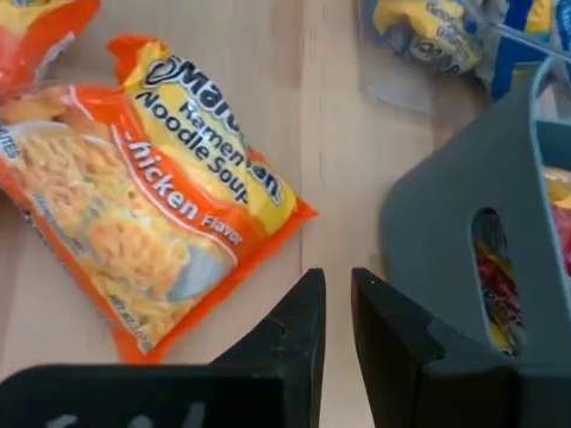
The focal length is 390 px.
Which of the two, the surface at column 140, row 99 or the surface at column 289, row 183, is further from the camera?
surface at column 289, row 183
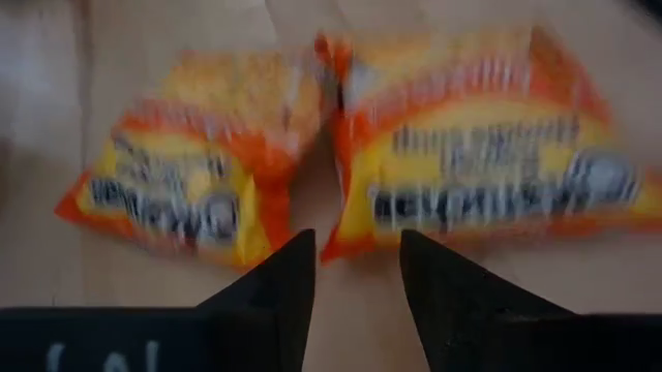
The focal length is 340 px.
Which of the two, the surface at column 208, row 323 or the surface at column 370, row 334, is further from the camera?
surface at column 370, row 334
